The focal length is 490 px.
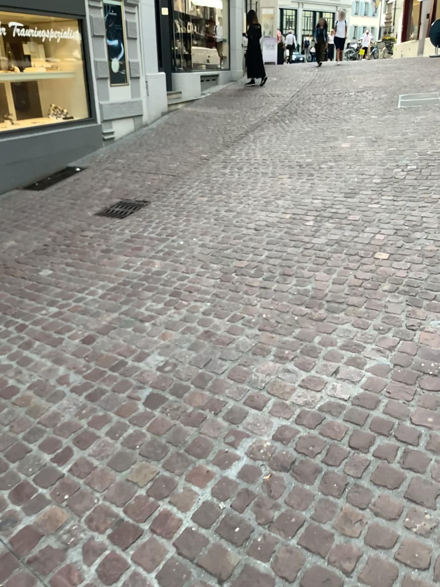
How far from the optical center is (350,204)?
4.25 metres

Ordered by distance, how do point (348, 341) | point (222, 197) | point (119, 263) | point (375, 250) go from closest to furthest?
1. point (348, 341)
2. point (375, 250)
3. point (119, 263)
4. point (222, 197)

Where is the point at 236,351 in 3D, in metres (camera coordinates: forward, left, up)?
(2.48, -0.09, -0.32)

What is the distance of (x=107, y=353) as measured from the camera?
2.58 meters

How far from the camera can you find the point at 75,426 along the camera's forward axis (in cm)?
210

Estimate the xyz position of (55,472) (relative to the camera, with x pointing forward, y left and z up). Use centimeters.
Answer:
(189, 63, -71)

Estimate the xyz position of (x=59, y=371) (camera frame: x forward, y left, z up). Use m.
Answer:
(2.50, 0.81, -0.43)

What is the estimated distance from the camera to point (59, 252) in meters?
4.09

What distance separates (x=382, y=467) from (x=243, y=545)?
56 cm

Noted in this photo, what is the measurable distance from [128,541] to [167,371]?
895 mm

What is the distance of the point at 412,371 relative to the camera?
2.19 metres

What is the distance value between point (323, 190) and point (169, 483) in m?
3.51

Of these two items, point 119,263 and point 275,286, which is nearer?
point 275,286

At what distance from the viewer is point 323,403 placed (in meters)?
2.06

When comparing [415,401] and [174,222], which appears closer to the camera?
[415,401]

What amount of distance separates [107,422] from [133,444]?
200mm

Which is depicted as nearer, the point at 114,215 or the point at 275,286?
the point at 275,286

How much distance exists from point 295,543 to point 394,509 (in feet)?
1.11

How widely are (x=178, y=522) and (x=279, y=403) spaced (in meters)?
0.67

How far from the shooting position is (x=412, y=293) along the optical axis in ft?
9.31

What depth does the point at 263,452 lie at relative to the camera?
1859 mm

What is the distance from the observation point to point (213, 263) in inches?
138

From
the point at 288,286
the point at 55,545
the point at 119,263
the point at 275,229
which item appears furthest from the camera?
the point at 275,229
